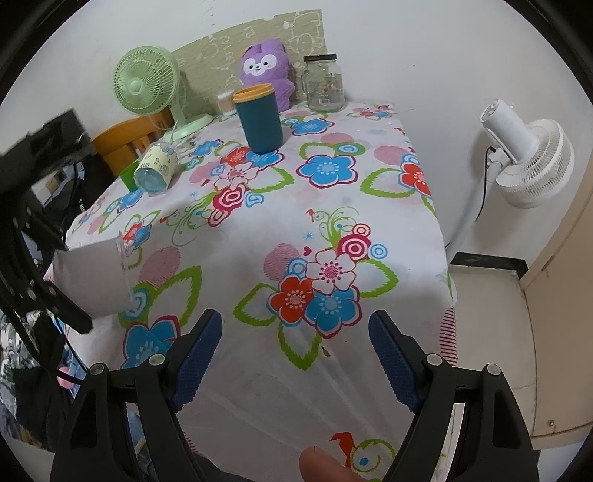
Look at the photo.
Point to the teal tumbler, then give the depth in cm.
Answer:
(259, 119), 29.6 cm
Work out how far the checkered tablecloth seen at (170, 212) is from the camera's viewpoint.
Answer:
I can't see the checkered tablecloth here.
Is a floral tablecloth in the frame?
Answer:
yes
